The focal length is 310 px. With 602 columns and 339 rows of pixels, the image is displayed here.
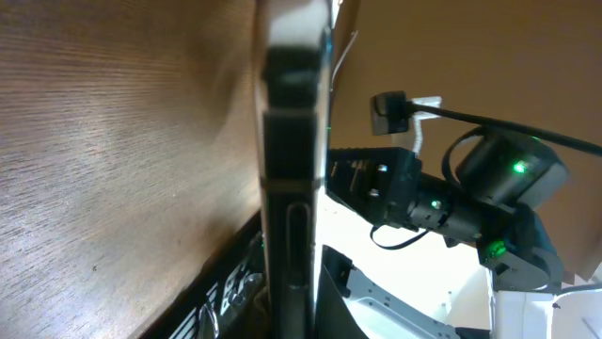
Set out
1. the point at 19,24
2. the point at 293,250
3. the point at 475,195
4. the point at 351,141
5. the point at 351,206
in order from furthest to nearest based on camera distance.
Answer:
the point at 351,141 → the point at 475,195 → the point at 351,206 → the point at 19,24 → the point at 293,250

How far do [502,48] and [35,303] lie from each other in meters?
0.909

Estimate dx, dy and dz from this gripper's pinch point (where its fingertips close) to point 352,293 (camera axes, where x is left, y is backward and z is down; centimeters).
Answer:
(-7.1, -32.6, 13.6)

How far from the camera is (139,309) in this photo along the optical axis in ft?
0.871

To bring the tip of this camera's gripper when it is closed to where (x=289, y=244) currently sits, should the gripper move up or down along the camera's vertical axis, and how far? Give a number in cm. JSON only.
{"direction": "up", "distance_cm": 2.0}

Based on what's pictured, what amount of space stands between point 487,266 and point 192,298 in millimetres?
318

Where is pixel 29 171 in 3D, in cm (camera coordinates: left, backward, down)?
(12.7, -14.1, 0.1)

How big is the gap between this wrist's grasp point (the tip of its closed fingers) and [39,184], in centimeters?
14.0

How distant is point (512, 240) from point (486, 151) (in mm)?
92

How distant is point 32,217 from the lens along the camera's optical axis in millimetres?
149

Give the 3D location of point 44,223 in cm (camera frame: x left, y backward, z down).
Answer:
(13.3, -15.6, 2.8)

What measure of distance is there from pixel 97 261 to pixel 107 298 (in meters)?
0.040

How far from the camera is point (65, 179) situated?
0.525 feet

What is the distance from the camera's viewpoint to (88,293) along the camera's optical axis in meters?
0.201

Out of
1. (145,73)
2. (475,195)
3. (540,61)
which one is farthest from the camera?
(540,61)

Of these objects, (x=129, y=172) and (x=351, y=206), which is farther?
(x=351, y=206)

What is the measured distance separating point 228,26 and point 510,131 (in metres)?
0.264

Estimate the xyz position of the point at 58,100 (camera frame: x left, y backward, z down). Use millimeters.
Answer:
(115, -144, -33)

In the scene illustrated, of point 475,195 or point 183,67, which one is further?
point 475,195

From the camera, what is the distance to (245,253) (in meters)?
0.442

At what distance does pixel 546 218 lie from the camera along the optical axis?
783 millimetres

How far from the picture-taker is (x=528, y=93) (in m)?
0.722

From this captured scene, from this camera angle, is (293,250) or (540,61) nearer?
(293,250)

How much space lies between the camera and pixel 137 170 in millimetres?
210

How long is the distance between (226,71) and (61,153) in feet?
0.519

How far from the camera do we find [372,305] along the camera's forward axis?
423 millimetres

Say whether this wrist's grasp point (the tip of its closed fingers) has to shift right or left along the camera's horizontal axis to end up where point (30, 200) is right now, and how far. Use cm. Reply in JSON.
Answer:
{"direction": "left", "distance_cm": 13.0}
